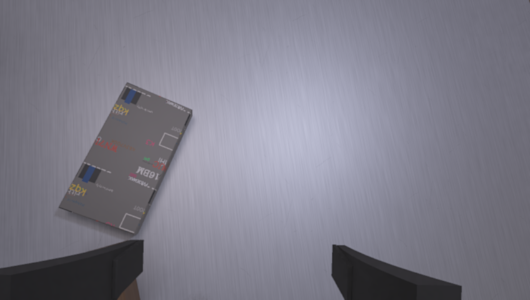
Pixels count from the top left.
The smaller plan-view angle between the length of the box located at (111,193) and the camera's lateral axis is 70 degrees.
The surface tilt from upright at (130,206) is 90 degrees.
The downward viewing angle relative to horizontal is 72 degrees.
